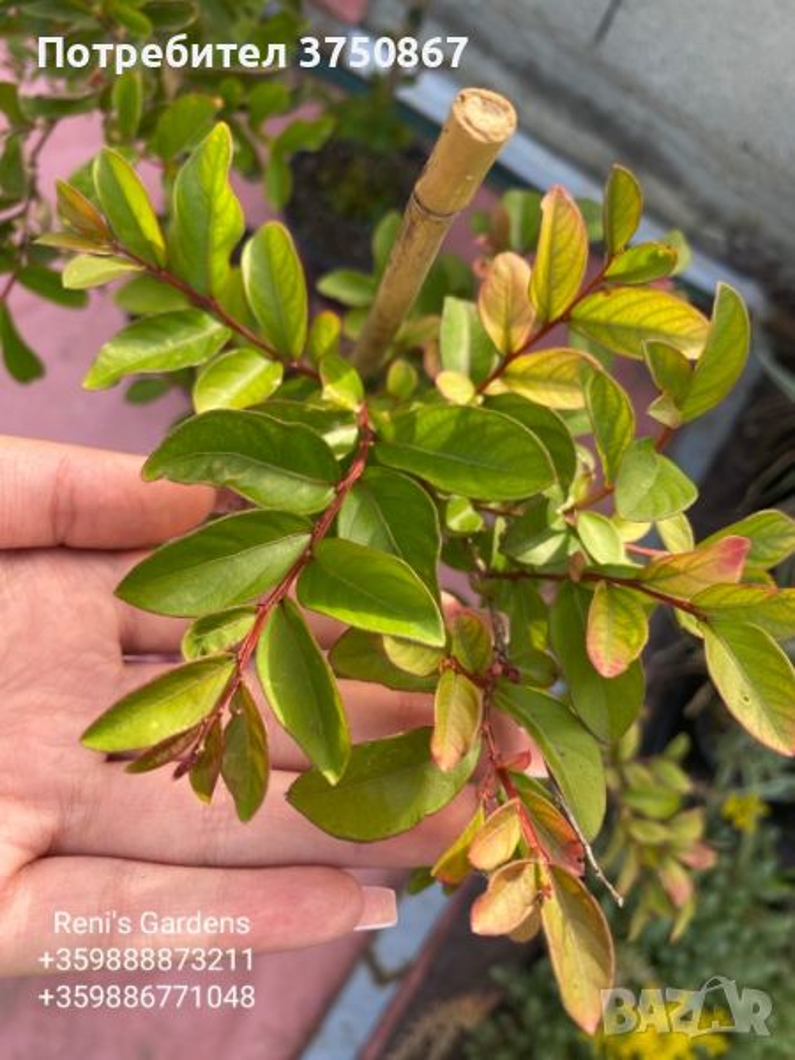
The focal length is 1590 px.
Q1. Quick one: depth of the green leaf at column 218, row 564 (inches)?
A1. 10

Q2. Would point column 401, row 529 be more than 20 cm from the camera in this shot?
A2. yes

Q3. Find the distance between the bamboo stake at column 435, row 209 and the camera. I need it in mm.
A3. 284

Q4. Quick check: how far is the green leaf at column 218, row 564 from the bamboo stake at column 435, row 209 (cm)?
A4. 8

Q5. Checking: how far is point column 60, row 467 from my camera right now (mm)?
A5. 340

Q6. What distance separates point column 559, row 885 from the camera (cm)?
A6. 26

